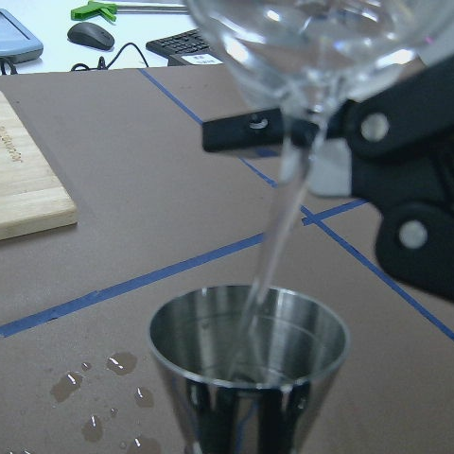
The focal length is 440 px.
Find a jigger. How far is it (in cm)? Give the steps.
Position in the image: (260, 411)
Opposite edges: (159, 369), (338, 369)
Span in pixels = 338 - 159 = 179 px
True span ≈ 5.1 cm
Distance = focal length · true span / span in pixels = 440 · 5.1 / 179 = 12.5 cm
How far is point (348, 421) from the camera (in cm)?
30.7
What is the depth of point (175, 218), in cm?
43.8
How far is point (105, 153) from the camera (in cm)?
49.9
